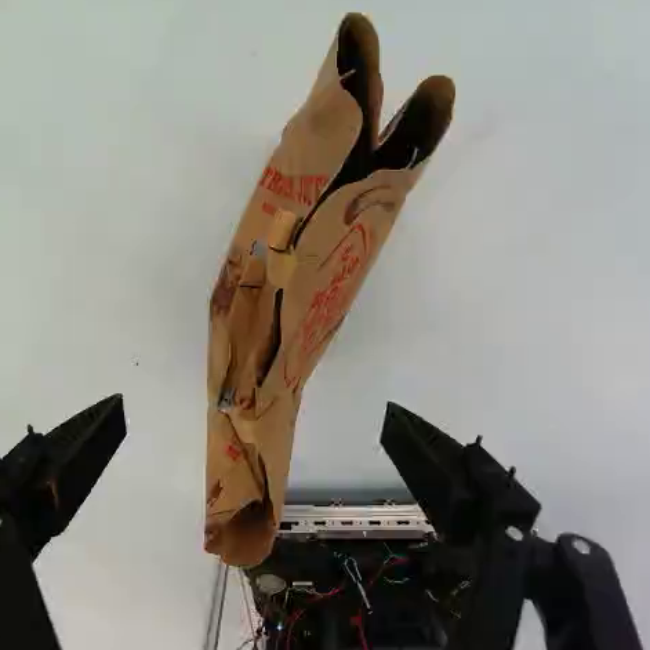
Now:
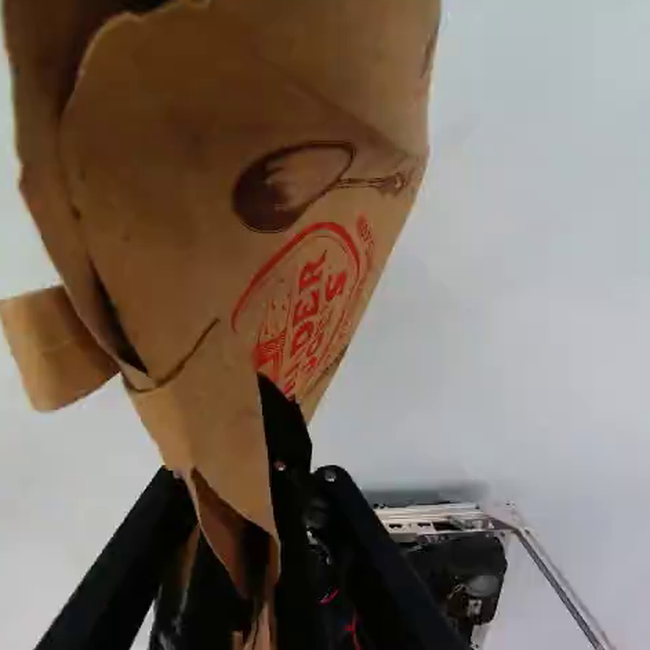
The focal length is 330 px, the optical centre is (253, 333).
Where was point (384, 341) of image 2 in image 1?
[398, 341]
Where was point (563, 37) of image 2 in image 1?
[596, 32]
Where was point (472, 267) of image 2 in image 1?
[492, 267]
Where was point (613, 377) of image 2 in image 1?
[628, 380]
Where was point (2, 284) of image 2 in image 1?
[14, 278]
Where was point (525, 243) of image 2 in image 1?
[547, 244]
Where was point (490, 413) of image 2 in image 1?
[502, 414]
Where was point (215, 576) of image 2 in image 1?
on the gripper
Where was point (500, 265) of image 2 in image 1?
[520, 266]
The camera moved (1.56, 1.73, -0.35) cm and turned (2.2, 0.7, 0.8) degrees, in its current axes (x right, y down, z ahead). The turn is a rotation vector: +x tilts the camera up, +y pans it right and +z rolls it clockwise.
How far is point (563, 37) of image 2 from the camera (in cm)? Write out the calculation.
In image 1: (596, 32)
Lens distortion: too large to triangulate
Estimated depth: about 40.6 cm
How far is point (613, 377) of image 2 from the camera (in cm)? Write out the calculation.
In image 1: (628, 380)
Lens distortion: too large to triangulate
Estimated depth: about 54.6 cm
